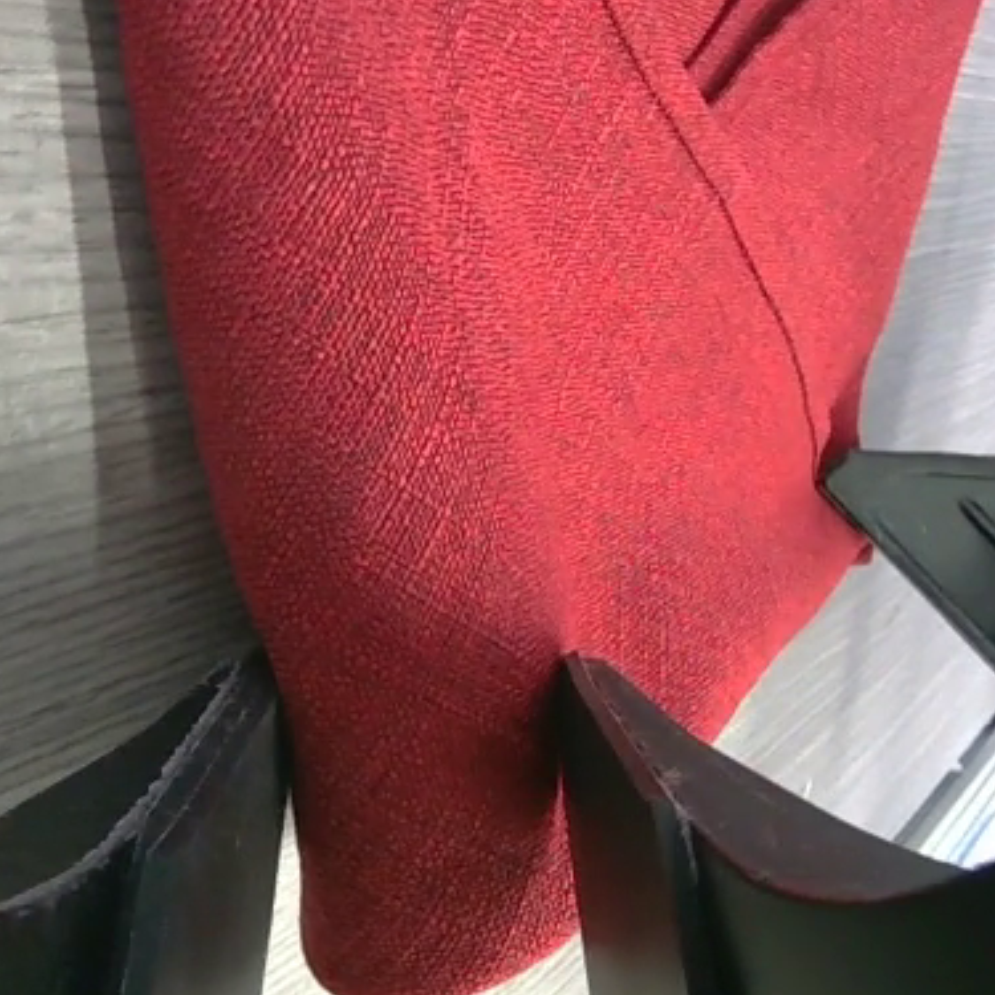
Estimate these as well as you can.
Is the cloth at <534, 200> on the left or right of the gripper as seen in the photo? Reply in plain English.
Horizontally, the cloth at <534, 200> is offset from the gripper to the right.
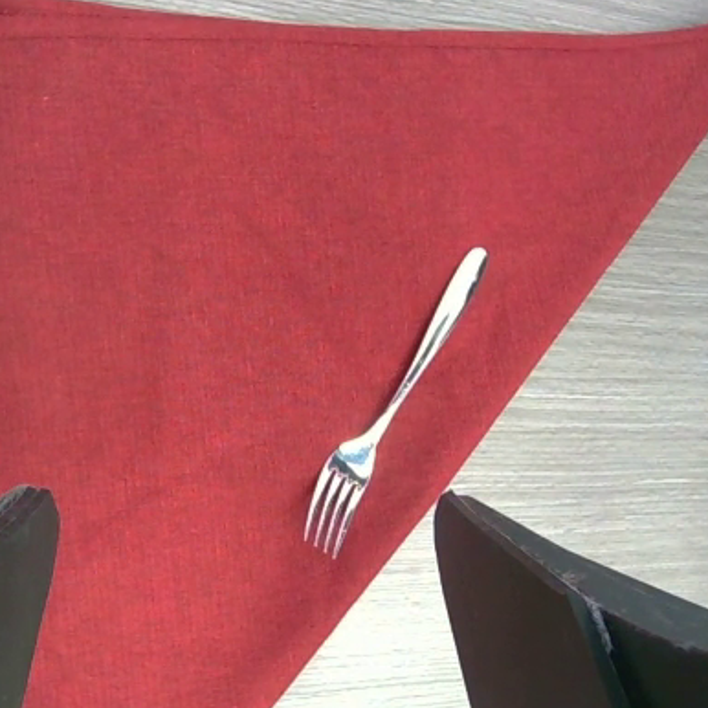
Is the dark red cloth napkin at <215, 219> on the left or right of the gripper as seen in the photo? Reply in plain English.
Horizontally, the dark red cloth napkin at <215, 219> is offset from the gripper to the left.
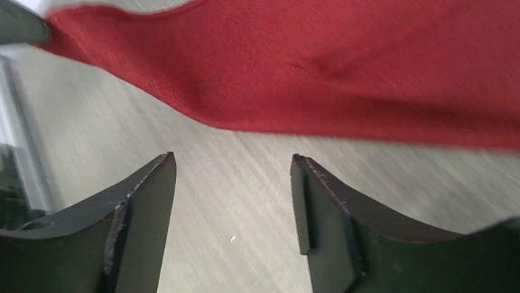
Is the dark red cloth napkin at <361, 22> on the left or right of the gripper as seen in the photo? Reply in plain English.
Horizontally, the dark red cloth napkin at <361, 22> is offset from the gripper to the right.
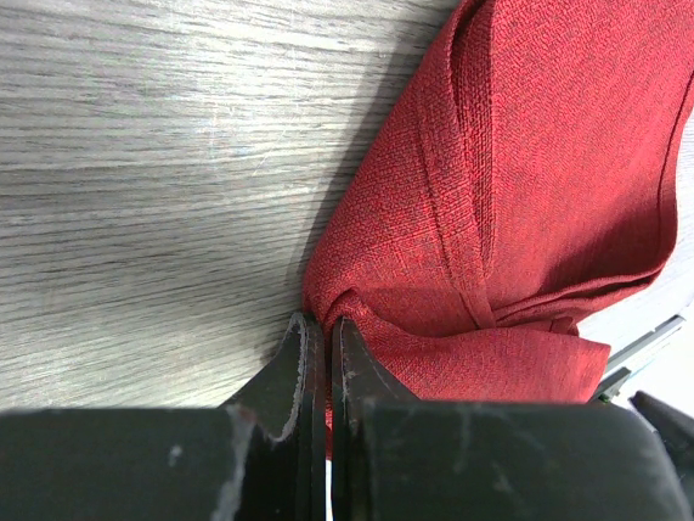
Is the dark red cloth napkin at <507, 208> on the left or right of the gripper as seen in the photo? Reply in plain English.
Horizontally, the dark red cloth napkin at <507, 208> is offset from the gripper to the right.
